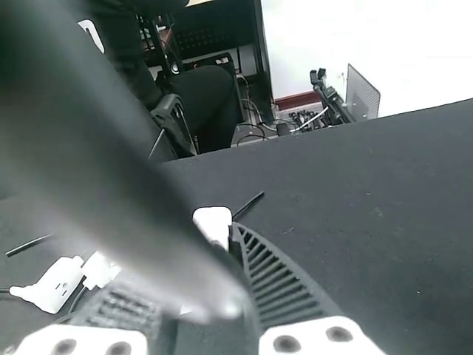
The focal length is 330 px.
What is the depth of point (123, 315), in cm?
8.1
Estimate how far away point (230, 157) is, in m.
0.38
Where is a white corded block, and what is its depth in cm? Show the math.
Pixel: (55, 288)
Edges: (44, 274), (63, 304)
Span in pixels = sqrt((63 - 44)^2 + (304 - 274)^2) = 36 px
Real span: about 3.2 cm
Distance from the camera = focal length * real span / span in pixels = 330 * 3.2 / 36 = 29.3 cm
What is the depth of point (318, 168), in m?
0.34
